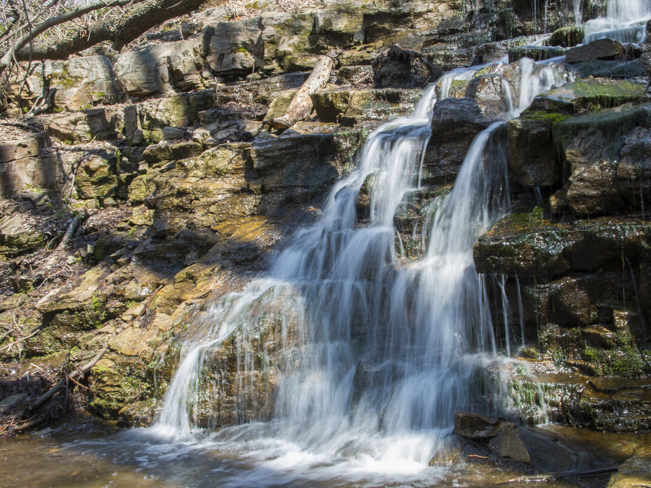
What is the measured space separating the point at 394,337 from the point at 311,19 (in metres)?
11.5

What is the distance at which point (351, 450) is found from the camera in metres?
4.89

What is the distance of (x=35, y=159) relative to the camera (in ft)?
38.9

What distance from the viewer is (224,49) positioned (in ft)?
49.4

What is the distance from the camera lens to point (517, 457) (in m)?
4.07

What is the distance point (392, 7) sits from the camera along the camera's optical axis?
14.5 m

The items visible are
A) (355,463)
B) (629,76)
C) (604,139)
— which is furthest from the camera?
(629,76)

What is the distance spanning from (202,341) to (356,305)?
1.96 m

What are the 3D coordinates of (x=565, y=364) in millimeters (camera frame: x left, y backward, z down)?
(-2382, -5044, 1199)

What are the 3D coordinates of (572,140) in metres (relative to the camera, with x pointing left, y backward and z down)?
(-2.78, -5.72, -1.17)

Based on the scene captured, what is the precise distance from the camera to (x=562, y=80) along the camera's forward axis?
8.76 m

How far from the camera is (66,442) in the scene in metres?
5.86

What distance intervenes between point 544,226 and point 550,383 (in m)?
1.73

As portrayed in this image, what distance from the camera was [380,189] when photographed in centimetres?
802

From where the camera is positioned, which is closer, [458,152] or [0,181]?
[458,152]

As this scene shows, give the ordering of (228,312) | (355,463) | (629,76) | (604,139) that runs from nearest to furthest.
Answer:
(355,463) < (604,139) < (228,312) < (629,76)

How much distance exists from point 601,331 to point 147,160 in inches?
379

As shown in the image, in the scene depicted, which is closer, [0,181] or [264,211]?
[264,211]

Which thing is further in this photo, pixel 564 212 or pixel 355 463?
pixel 564 212

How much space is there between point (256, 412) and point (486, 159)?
4.39 m

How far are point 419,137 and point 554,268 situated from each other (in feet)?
12.4

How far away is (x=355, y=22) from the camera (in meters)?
14.4

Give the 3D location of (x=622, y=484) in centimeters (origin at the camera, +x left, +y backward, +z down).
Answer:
(-194, -331, 157)
